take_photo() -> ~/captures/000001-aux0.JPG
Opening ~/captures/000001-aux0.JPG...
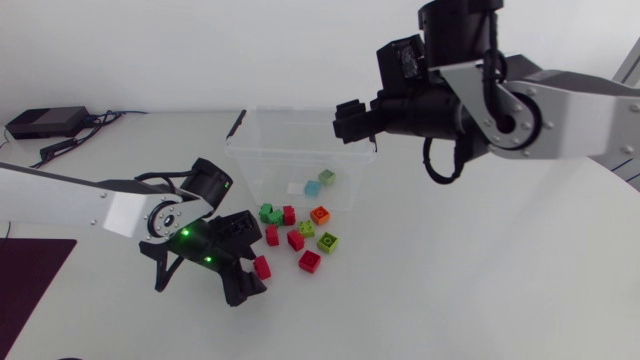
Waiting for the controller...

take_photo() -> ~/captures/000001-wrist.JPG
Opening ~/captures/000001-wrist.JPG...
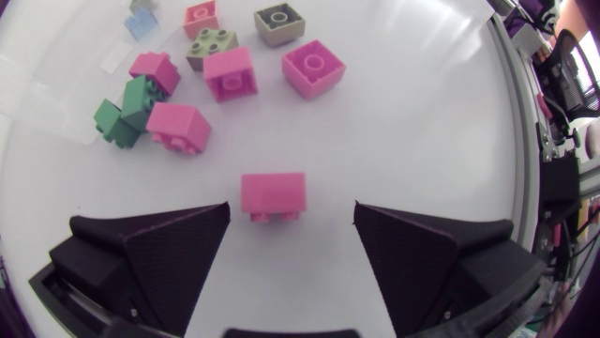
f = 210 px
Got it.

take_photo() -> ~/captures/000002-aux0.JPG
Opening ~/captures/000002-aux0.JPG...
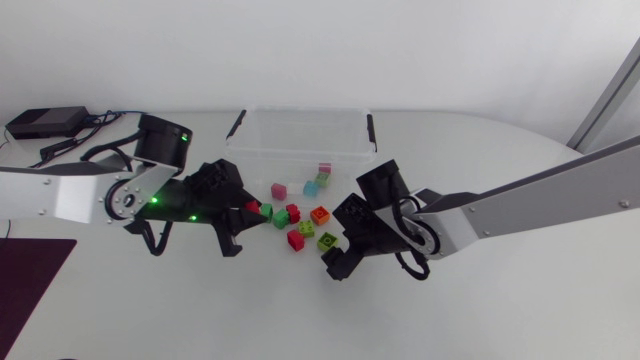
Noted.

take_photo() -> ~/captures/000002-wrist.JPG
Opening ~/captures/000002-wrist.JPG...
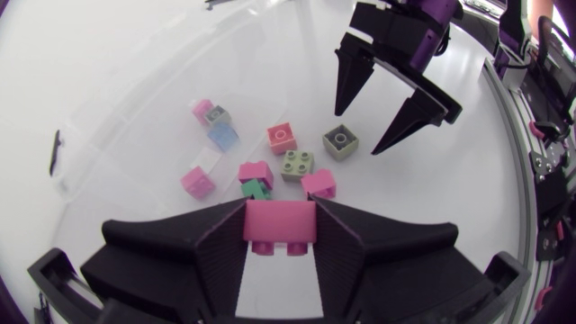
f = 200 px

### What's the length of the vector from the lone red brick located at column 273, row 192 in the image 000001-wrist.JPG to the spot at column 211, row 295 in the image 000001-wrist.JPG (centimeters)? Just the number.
8.8

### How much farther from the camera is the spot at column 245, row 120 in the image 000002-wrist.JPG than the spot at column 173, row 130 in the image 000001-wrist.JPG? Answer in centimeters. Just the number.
21.0

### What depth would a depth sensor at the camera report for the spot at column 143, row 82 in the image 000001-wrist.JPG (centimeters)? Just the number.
11.7

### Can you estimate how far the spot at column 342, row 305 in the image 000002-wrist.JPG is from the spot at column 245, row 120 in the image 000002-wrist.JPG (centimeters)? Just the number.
29.4

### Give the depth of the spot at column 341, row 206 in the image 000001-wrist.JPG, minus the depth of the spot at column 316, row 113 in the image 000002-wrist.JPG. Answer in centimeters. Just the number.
-16.2

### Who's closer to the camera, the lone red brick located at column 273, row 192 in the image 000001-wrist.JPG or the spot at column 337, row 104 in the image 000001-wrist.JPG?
lone red brick located at column 273, row 192 in the image 000001-wrist.JPG

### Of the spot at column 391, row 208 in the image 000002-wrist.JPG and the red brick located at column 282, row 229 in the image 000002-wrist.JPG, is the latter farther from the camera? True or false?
False

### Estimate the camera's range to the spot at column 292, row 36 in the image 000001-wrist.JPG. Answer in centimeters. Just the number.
15.5

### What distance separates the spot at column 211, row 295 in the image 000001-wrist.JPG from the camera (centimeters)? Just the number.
11.1

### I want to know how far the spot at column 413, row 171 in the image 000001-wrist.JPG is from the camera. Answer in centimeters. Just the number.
13.7

